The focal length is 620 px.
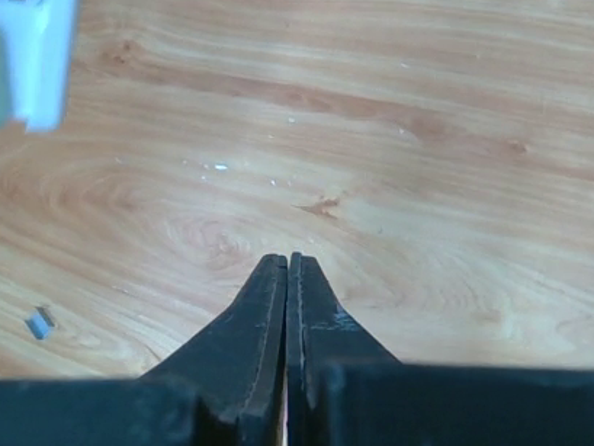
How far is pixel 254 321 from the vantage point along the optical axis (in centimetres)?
10.3

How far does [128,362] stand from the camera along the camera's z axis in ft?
1.278

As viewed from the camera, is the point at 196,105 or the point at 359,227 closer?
the point at 359,227

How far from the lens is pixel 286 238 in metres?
0.369

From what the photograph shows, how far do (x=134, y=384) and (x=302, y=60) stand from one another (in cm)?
37.1

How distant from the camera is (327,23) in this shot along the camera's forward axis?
0.388m

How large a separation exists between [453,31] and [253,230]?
0.166m

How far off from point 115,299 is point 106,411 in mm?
385

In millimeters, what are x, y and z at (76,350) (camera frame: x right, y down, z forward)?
(-143, 83, 404)

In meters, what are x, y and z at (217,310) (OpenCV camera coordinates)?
(-0.048, 0.052, 0.376)

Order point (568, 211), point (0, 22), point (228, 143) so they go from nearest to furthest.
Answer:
point (0, 22), point (568, 211), point (228, 143)

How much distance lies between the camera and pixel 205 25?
16.53 inches

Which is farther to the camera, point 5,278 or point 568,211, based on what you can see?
point 5,278

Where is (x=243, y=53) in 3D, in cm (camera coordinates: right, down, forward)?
(-3.5, -11.2, 40.5)

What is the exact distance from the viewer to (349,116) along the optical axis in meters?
0.370

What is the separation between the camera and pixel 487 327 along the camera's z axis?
0.322 m

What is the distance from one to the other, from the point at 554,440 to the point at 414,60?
0.352 meters

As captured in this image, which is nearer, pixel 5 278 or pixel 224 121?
pixel 224 121

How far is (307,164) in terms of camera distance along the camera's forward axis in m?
0.374

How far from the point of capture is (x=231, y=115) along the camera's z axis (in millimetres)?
399

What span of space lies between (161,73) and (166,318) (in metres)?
0.167

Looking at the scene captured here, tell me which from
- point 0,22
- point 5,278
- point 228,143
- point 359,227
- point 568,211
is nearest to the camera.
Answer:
point 0,22

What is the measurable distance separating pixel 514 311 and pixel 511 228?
0.043 meters
